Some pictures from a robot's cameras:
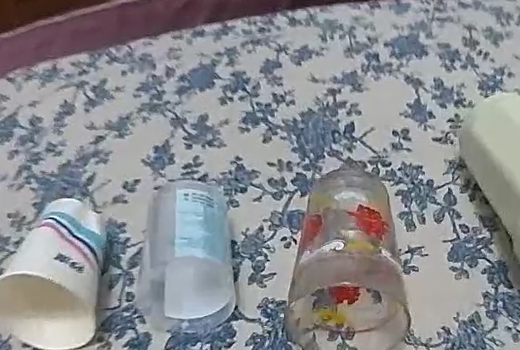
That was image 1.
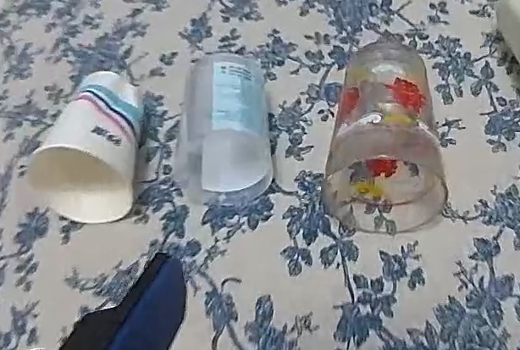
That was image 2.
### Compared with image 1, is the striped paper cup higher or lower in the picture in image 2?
higher

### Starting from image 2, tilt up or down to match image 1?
up

